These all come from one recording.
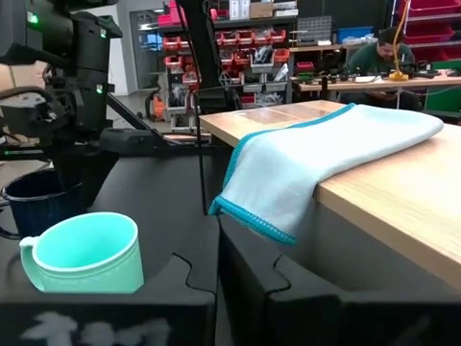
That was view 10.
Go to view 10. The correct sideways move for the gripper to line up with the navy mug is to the left.
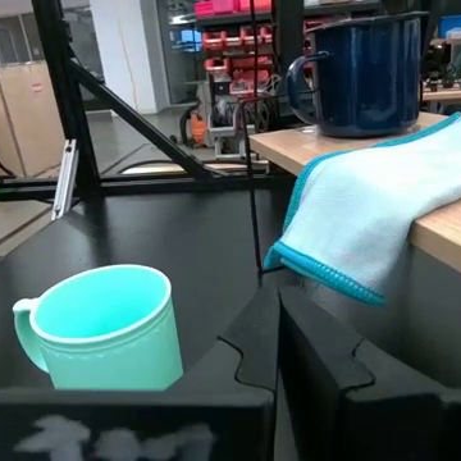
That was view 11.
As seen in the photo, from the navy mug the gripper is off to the left.
